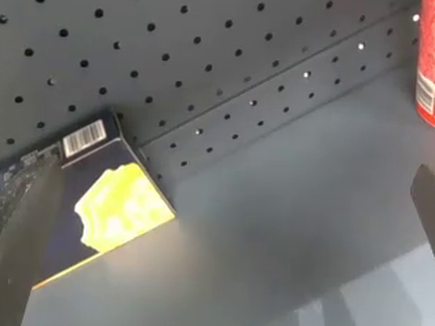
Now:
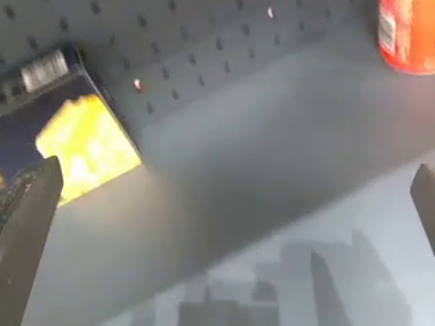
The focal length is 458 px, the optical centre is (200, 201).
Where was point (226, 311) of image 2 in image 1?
out of view
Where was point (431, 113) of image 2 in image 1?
out of view
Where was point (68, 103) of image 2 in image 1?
[107, 172]
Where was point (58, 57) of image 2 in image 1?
[98, 126]
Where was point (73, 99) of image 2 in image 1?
[113, 169]
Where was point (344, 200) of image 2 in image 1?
[383, 267]
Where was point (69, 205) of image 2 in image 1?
[102, 258]
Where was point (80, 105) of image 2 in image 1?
[118, 171]
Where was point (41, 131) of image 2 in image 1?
[81, 198]
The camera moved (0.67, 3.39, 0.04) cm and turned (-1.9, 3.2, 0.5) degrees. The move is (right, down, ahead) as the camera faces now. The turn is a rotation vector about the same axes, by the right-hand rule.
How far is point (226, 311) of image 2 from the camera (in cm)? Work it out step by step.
In image 1: out of view, so can't triangulate
Depth ≈ 29.7 cm
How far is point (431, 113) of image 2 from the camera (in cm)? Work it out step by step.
In image 1: out of view, so can't triangulate
Depth ≈ 33.5 cm
